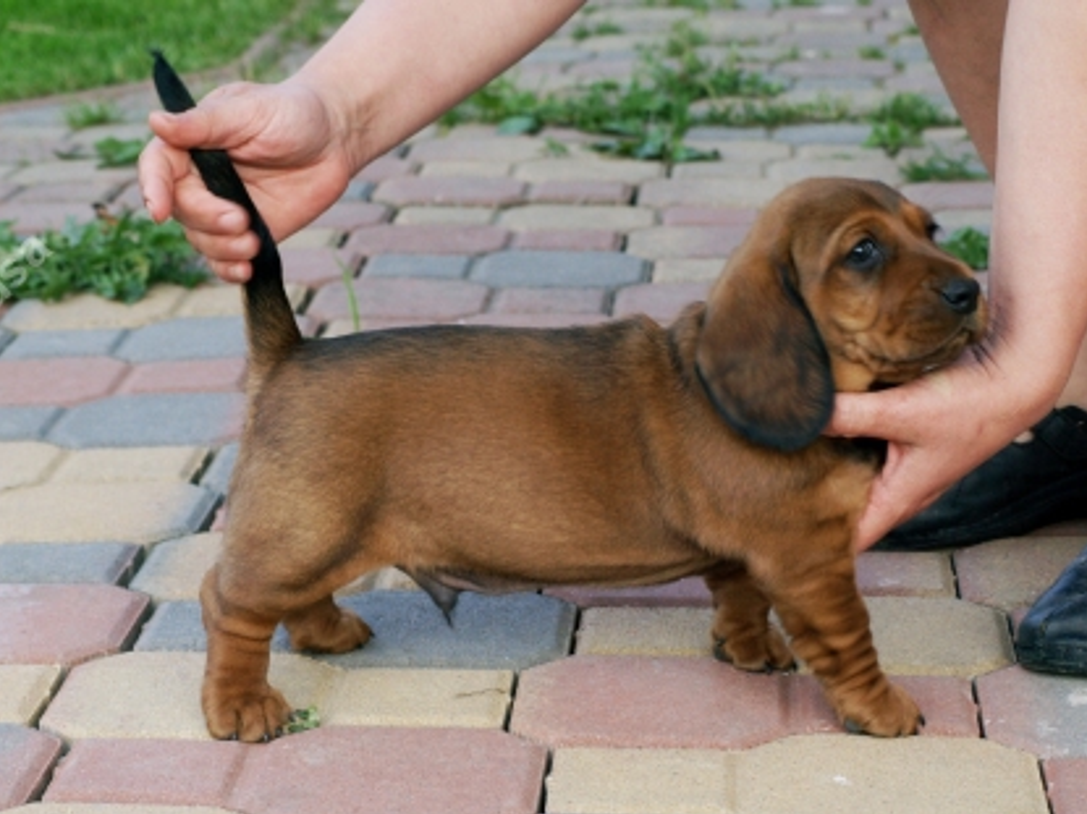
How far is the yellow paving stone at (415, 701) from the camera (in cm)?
312.9
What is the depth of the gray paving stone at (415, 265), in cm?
507.4
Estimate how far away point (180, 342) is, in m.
4.660
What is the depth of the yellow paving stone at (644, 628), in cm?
337.7
